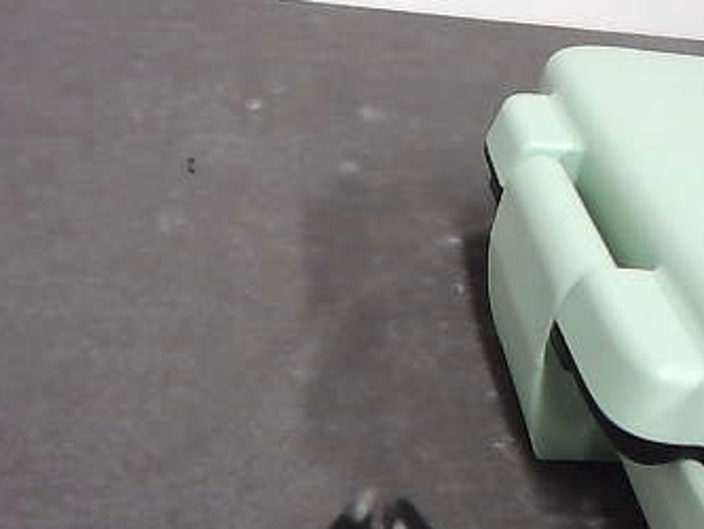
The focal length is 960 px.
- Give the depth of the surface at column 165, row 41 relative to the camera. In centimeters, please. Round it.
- 59 cm
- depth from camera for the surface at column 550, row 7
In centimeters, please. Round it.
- 72 cm
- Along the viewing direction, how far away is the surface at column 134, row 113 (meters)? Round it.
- 0.50 m
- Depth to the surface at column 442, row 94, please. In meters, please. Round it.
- 0.57 m
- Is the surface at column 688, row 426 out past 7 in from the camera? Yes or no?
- Yes
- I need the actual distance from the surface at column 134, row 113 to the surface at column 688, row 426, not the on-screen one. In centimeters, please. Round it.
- 35 cm
